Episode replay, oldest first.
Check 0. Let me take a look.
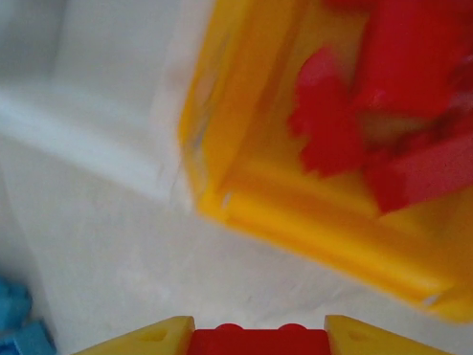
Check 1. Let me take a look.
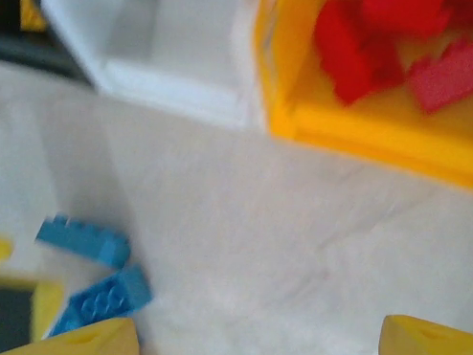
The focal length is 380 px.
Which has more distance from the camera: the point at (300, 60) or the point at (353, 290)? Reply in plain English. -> the point at (353, 290)
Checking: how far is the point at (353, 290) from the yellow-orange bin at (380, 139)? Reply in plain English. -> About 10.1cm apart.
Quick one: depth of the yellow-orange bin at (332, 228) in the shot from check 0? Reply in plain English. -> It's roughly 14.8cm from the lens.
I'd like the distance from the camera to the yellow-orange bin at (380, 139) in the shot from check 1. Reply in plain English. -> About 17.4cm.
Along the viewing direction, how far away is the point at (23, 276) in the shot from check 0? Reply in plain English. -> About 24.4cm from the camera.
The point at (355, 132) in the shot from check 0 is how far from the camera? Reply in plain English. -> 14.4cm.
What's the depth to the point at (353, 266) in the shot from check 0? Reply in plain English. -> Around 14.5cm.
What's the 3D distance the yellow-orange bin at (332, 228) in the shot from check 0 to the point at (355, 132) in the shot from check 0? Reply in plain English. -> roughly 3.8cm
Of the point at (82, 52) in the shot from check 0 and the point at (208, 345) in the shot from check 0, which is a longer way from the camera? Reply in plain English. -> The point at (82, 52) in the shot from check 0 is more distant.
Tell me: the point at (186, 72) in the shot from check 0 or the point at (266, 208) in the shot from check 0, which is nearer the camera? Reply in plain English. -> The point at (266, 208) in the shot from check 0 is in front.
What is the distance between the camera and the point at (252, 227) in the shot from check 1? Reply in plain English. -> About 25.0cm from the camera.
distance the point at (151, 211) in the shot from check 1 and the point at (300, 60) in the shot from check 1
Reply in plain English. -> Around 15.8cm, point to point.
